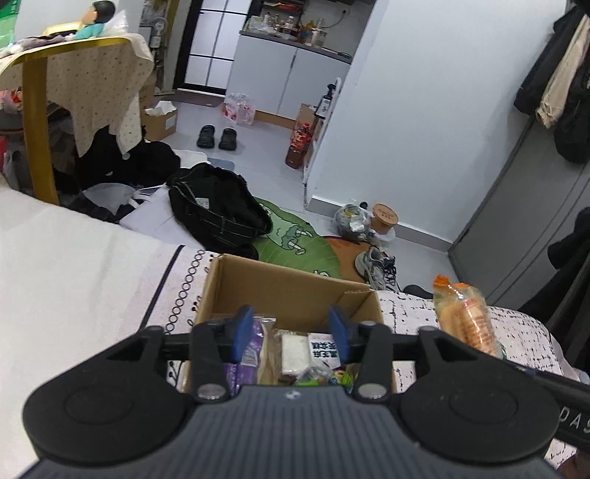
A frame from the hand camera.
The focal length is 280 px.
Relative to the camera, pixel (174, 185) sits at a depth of 866 mm.
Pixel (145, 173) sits 1043 mm from the camera.
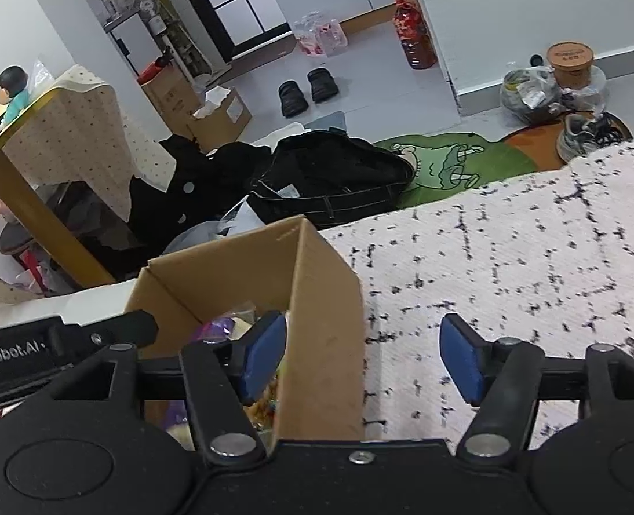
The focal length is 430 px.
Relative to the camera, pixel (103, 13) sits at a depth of 2215 mm.
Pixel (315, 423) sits 213 mm from the camera.
